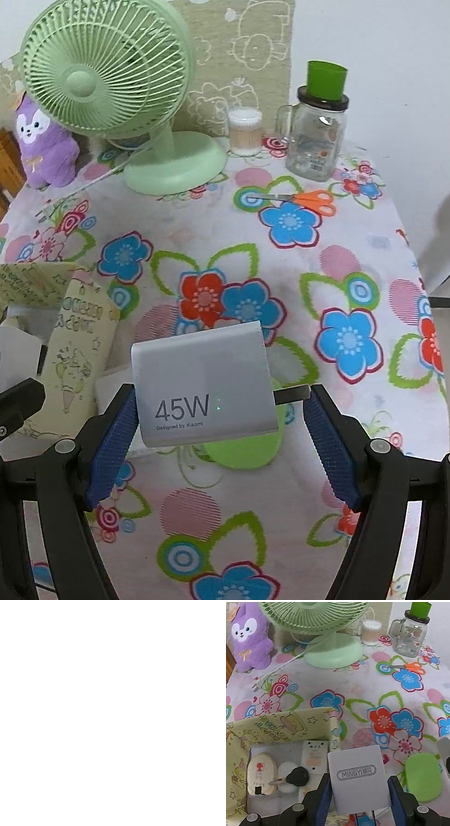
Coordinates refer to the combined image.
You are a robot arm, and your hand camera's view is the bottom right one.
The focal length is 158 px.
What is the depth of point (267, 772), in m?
0.24
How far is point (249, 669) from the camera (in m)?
0.36
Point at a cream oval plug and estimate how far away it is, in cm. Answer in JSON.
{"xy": [260, 776], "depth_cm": 23.4}
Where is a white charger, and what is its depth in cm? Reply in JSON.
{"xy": [357, 779], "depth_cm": 10.4}
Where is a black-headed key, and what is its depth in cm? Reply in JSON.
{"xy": [296, 778], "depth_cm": 22.5}
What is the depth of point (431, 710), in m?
0.34
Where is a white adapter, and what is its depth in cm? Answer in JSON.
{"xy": [315, 757], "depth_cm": 25.0}
